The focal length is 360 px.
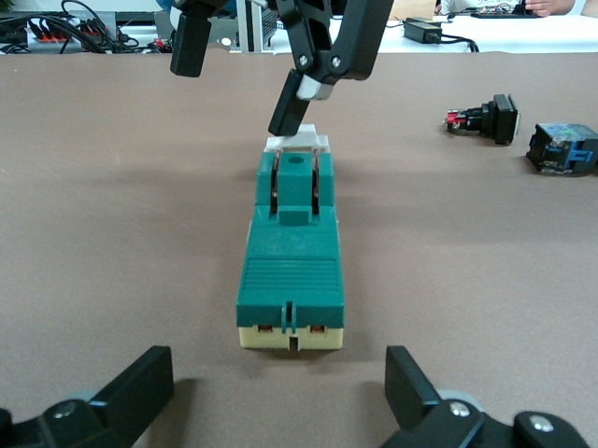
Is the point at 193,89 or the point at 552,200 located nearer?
the point at 552,200

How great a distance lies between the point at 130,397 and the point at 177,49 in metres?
0.236

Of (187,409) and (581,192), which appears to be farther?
(581,192)

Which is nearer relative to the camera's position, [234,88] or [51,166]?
[51,166]

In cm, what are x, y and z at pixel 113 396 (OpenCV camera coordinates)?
(-5.9, 5.3, 11.2)

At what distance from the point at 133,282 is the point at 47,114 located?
0.327 metres

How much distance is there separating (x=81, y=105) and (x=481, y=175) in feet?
1.460

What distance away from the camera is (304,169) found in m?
0.195

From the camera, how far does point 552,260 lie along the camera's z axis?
20.7 centimetres

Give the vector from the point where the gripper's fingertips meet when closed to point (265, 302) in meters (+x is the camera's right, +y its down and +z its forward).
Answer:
(-0.004, -0.033, -0.021)

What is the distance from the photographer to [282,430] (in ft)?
0.430

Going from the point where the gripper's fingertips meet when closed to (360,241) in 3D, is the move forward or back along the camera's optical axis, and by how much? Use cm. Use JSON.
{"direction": "forward", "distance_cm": 5.7}

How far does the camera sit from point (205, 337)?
0.538 ft

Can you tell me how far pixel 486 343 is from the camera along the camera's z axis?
16.2 cm

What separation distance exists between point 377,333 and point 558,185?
0.216 m

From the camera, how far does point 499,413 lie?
137mm

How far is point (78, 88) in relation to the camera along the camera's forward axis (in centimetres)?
48.9

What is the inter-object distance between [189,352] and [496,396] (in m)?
0.128

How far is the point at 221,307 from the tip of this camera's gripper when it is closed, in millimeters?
40

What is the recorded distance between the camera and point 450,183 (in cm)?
28.1

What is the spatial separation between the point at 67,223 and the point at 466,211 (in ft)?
0.878

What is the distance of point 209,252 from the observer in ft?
0.697

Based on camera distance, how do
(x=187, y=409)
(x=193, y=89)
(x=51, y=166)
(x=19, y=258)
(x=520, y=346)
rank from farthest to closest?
(x=193, y=89)
(x=51, y=166)
(x=19, y=258)
(x=520, y=346)
(x=187, y=409)

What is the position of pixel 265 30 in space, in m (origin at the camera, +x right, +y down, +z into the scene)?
(-0.075, -0.411, 0.747)

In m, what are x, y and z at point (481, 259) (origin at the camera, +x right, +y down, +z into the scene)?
(0.104, 0.018, 0.208)

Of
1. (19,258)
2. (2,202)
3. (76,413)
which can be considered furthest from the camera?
(2,202)

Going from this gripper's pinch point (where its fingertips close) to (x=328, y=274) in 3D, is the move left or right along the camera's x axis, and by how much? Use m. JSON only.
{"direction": "right", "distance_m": 0.022}
